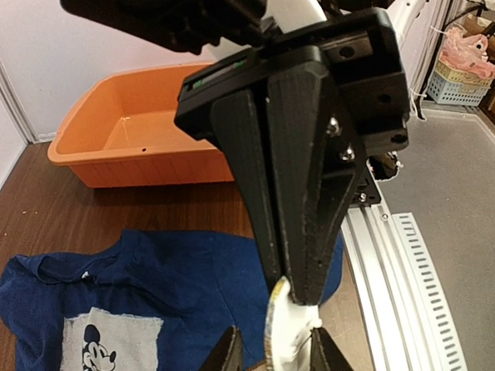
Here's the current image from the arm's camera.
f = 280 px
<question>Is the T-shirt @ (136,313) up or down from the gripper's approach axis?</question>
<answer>down</answer>
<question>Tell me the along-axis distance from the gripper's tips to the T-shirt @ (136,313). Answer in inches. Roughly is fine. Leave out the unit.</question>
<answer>6</answer>
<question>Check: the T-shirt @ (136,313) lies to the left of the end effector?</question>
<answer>Yes.</answer>
